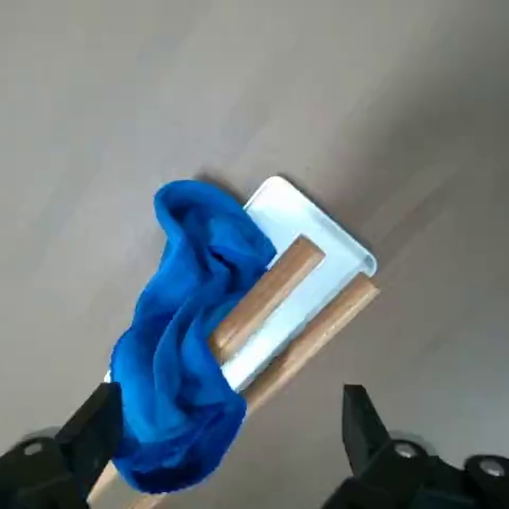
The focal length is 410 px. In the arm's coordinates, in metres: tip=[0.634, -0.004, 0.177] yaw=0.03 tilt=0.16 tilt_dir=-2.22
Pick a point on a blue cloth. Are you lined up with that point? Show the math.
Blue cloth: at (180, 339)
Spot straight below the gripper: (250, 339)
Error right in the picture ≈ -0.038 m
Error up in the picture ≈ -0.006 m
Picture right, in the arm's axes = (cos(yaw), sin(yaw)) = (cos(0.03), sin(0.03)) = (1.000, 0.030)
Picture up, in the arm's axes = (-sin(yaw), cos(yaw)) = (-0.030, 1.000)
Move = error right * picture right + error up * picture up = -0.038 * (1.000, 0.030) + (-0.006) * (-0.030, 1.000) = (-0.038, -0.007) m
Goal = tip + move = (0.634, -0.004) + (-0.038, -0.007) = (0.596, -0.011) m
Length of the move = sqrt((-0.038)^2 + (-0.007)^2) = 0.039 m
Lined up (within 0.02 m)? 0.039 >= 0.02, so no
